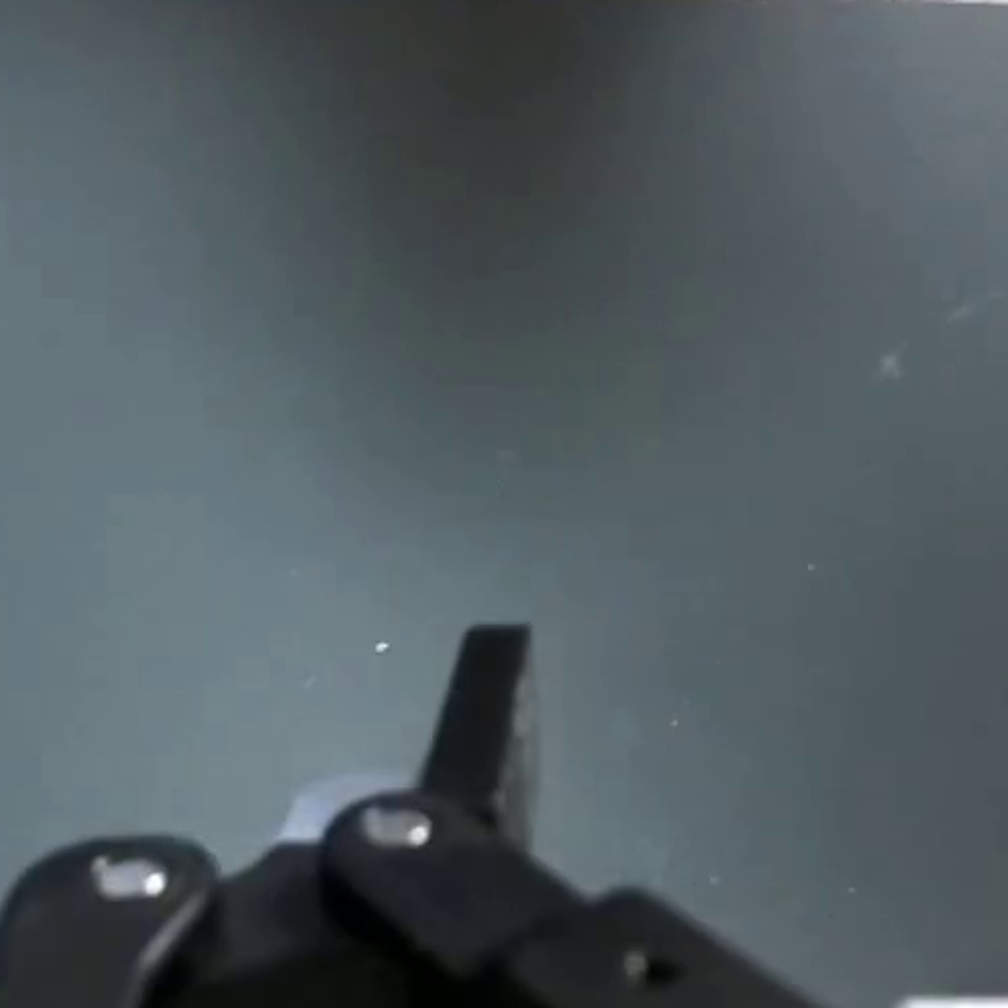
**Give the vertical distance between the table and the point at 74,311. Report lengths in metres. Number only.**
0.000

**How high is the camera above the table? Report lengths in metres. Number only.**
0.485

